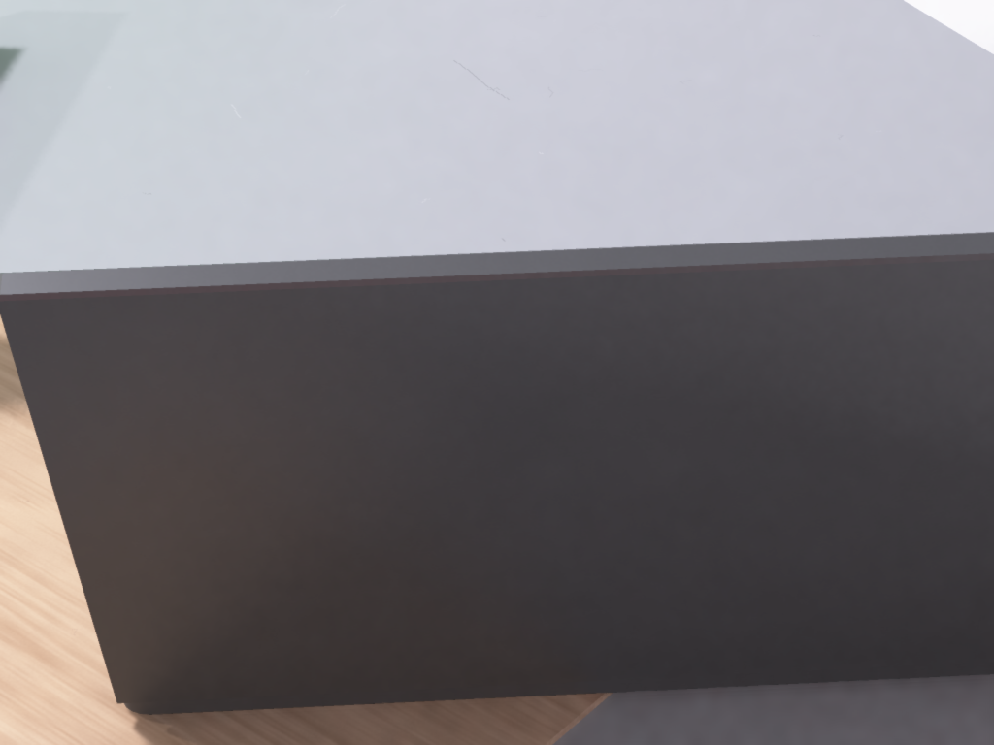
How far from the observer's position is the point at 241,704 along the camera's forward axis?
62.5 cm

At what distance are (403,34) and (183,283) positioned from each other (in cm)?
57.9

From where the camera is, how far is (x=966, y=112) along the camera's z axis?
953mm

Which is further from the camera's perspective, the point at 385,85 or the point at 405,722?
the point at 385,85

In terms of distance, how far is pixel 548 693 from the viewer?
24.77 inches

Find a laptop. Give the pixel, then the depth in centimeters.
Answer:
(522, 469), 53.5 centimeters

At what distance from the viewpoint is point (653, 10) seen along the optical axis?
1052 millimetres

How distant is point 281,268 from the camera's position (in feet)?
1.559

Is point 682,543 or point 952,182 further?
point 952,182

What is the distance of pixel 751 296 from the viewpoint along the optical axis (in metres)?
0.484

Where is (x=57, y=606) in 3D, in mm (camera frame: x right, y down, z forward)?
(-137, 73, 671)

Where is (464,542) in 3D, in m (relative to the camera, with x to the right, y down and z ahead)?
(-0.008, 0.044, 0.561)

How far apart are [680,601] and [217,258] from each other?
1.077 ft

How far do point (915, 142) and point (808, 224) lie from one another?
0.295ft

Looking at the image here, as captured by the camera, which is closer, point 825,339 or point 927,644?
point 825,339

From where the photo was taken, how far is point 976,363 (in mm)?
509

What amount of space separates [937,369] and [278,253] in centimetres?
40.0

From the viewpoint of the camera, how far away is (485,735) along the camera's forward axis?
2.029 feet
